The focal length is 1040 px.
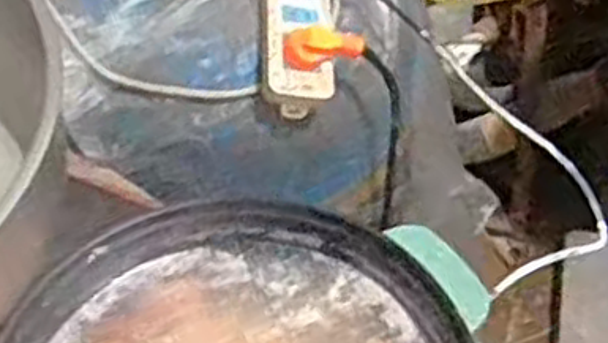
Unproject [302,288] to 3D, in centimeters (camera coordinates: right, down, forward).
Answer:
(-0.1, 6.9, 61.3)

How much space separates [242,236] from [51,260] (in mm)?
115

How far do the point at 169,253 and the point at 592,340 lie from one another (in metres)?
0.97

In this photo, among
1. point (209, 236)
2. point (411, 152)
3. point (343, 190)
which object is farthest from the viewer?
point (411, 152)

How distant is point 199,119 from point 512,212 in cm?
82.3

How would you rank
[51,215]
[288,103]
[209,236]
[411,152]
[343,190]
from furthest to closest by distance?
[411,152]
[343,190]
[288,103]
[209,236]
[51,215]

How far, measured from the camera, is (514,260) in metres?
1.55

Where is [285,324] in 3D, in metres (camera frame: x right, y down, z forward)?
(-0.011, 0.087, 0.593)

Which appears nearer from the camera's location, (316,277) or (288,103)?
(316,277)

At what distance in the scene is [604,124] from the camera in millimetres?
1572

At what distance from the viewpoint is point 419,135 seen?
1.08m

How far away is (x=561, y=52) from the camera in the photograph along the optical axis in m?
1.86

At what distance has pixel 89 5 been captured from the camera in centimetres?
88.0

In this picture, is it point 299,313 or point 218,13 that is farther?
point 218,13

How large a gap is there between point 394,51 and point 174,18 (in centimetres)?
20.6

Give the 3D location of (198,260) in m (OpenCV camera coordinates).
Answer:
(-0.062, 0.052, 0.617)

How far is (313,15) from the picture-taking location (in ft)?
2.83

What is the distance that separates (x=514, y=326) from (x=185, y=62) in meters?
0.83

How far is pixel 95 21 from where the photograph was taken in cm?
87.8

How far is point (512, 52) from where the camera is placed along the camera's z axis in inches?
58.03

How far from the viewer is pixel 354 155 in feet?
3.16

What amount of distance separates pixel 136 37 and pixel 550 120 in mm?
893

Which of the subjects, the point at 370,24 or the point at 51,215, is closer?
the point at 51,215
